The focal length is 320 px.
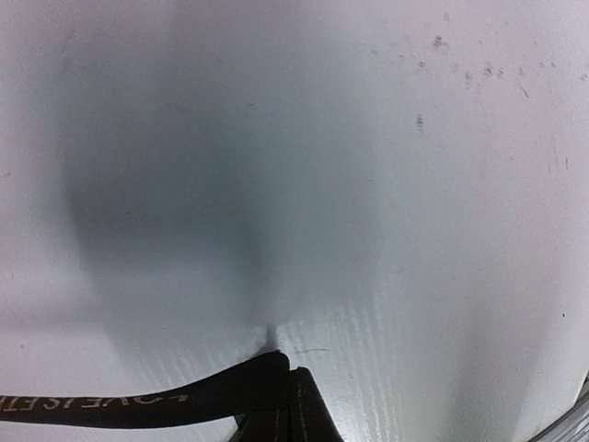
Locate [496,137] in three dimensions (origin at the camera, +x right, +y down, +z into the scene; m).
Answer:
(0.085, -0.034, 0.107)

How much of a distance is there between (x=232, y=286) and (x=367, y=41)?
97mm

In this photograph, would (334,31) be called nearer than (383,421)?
Yes

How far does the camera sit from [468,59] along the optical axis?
0.10m

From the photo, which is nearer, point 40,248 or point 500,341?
point 40,248

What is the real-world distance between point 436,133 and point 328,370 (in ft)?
0.34

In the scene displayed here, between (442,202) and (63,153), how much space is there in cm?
13.9

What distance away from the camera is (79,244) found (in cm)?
9.7

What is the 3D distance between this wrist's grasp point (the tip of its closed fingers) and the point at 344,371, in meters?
0.04

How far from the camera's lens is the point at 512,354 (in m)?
0.14

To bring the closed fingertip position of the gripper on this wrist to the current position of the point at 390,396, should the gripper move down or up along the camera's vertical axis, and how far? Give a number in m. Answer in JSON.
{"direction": "down", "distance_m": 0.032}

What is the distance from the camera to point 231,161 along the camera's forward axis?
98 mm

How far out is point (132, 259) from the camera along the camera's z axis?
3.97 inches

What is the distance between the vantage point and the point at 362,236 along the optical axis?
0.358ft

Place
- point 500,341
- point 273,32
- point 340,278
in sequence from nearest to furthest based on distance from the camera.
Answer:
point 273,32 → point 340,278 → point 500,341

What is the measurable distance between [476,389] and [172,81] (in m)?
0.20

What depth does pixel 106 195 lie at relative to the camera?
0.312ft

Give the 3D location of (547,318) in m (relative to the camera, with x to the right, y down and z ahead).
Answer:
(0.152, 0.057, 0.137)

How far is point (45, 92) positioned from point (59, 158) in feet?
0.08

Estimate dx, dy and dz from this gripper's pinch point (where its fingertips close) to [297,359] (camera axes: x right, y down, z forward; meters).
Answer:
(0.002, 0.003, 0.024)

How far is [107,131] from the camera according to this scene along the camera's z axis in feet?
0.30

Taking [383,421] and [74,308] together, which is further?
[383,421]

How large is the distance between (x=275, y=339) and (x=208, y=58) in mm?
101

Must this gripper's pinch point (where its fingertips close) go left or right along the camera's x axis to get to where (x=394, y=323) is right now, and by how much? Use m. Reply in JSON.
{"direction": "right", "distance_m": 0.041}

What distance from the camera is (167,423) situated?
0.313 feet

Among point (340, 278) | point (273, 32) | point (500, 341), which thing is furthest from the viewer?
point (500, 341)

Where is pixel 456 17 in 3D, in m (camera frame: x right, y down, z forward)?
(0.066, -0.080, 0.094)
